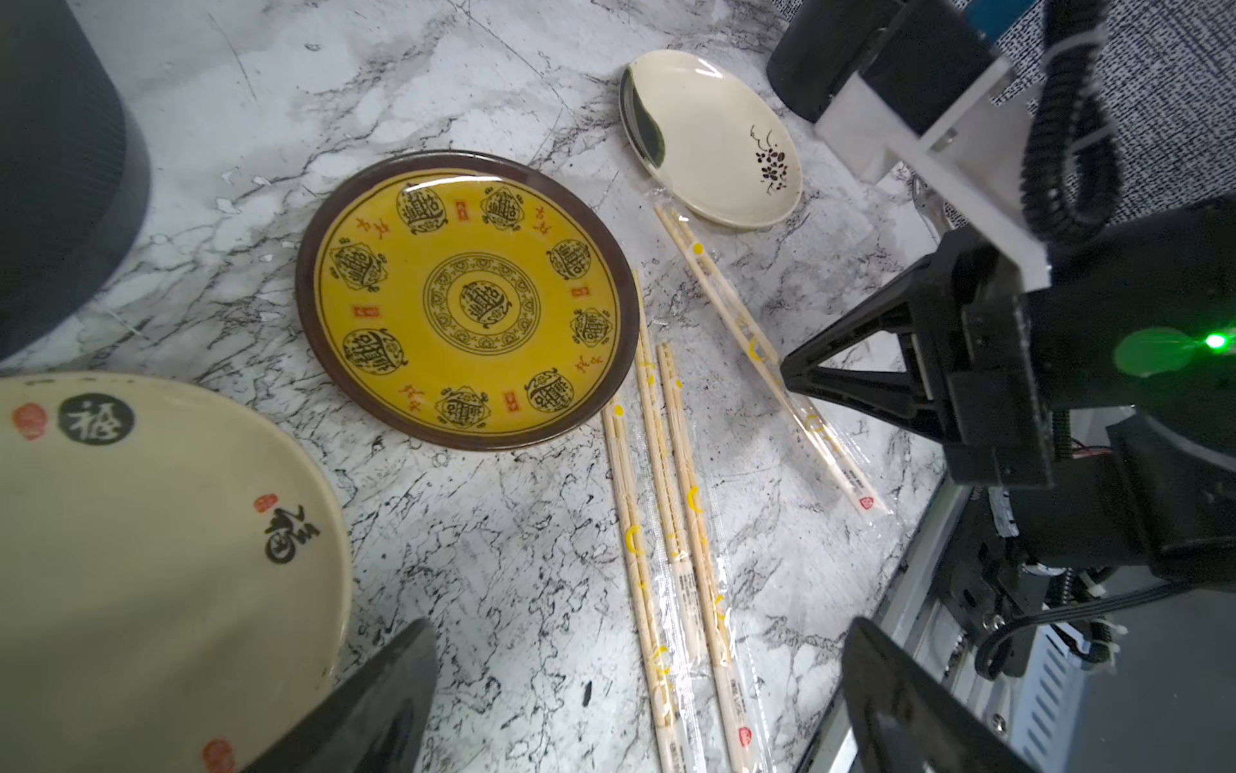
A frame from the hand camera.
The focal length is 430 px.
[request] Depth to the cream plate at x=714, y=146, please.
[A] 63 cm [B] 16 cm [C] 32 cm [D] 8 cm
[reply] C
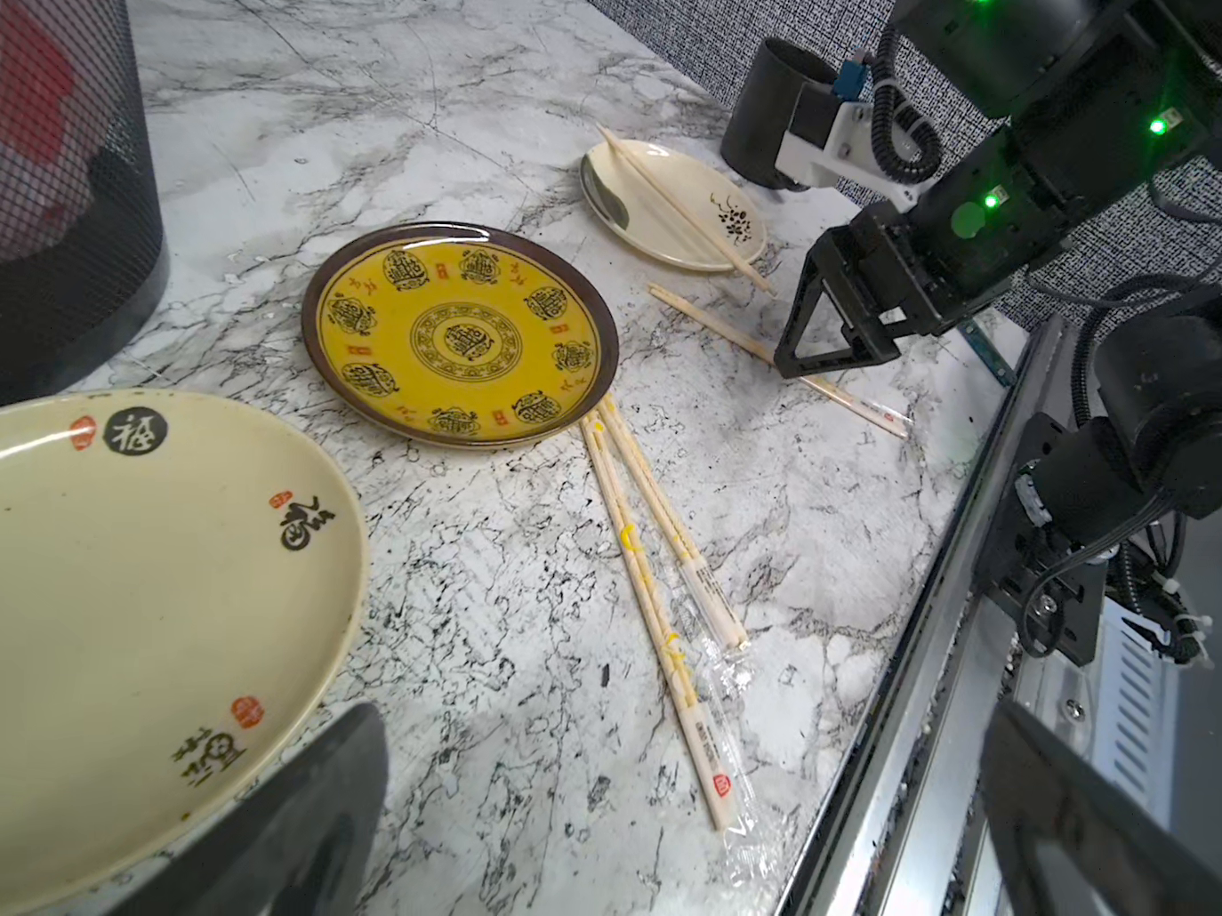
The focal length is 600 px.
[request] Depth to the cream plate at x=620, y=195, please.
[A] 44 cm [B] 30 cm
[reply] A
